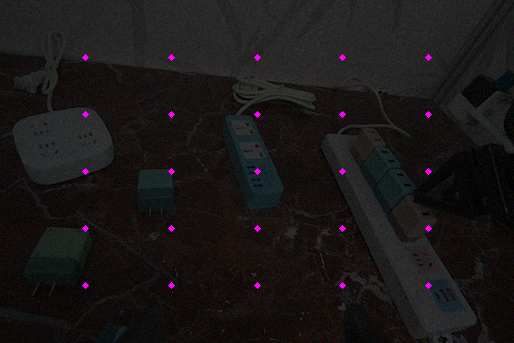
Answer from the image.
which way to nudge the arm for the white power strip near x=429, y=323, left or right right
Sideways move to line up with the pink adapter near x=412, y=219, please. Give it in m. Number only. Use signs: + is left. -0.204
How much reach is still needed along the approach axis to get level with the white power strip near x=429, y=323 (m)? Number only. 0.127
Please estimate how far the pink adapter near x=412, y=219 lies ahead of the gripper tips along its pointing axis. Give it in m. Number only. 0.217
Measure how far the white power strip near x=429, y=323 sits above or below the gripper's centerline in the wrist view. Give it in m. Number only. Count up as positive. -0.186
